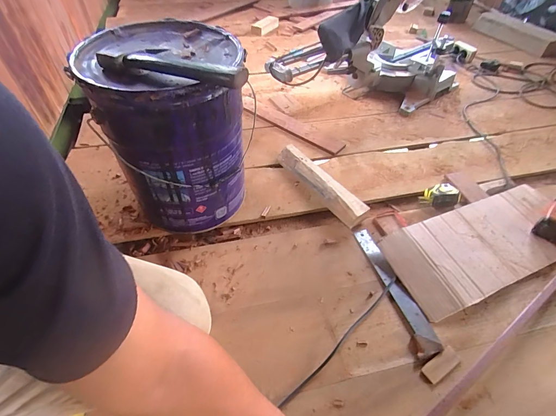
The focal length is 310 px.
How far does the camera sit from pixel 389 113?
110.9cm

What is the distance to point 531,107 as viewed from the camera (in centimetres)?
117.6

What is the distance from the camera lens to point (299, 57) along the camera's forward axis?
38.17 inches

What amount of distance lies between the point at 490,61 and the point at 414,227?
1.14 m

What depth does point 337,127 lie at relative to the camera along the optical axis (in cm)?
105.1

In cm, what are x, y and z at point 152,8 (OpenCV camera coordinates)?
(-74.1, -117.2, 183.3)

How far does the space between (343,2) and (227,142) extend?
1681 mm

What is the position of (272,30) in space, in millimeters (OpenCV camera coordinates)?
(-26, -891, 1559)

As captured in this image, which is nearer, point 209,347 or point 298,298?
point 209,347

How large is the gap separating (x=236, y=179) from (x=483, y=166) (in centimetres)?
75.0

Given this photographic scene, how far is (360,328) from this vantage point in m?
0.62

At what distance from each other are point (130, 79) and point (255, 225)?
426 mm

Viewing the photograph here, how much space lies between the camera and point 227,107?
0.56 m

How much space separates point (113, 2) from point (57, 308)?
2175 mm

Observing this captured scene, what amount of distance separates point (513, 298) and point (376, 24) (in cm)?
88.5

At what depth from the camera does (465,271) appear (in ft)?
2.24

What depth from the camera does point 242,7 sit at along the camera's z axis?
1.71 meters

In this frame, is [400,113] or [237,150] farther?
[400,113]

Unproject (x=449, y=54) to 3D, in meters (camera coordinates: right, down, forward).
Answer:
(0.768, -0.690, 1.399)

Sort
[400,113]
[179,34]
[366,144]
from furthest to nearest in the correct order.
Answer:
[400,113] → [366,144] → [179,34]

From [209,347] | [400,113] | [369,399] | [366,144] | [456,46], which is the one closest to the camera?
[209,347]

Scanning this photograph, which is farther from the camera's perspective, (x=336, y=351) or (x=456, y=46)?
(x=456, y=46)

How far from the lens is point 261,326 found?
617 millimetres
